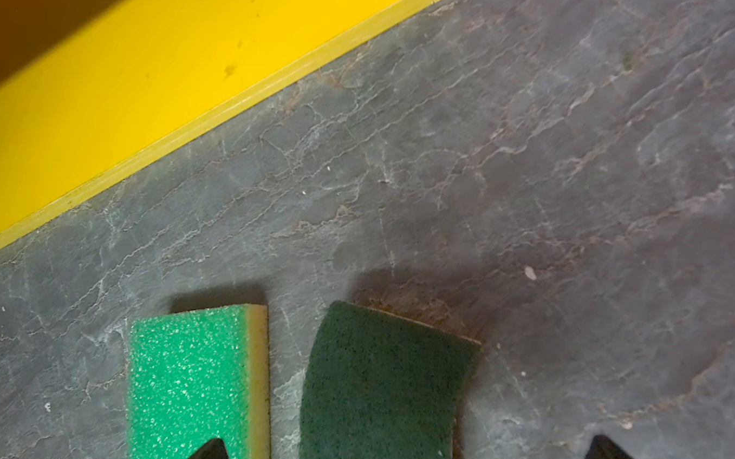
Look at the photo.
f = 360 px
- Give me the depth of the bright green-topped rectangular sponge seen at (187, 378). Use m.
- 0.181 metres.
- Give me the depth of point (498, 83). Use m.
- 0.176 metres.
- Give me the depth of point (610, 405). Use m.
- 0.131 metres.
- Give me the depth of point (717, 274). Use m.
- 0.128 metres.
- Give me the depth of point (320, 284). Use m.
- 0.188 metres.
- Give me the depth of point (294, 377). Use m.
- 0.183 metres.
- Is distance camera to point (216, 67) smaller than 0.32 metres? (Y/N)
- Y.
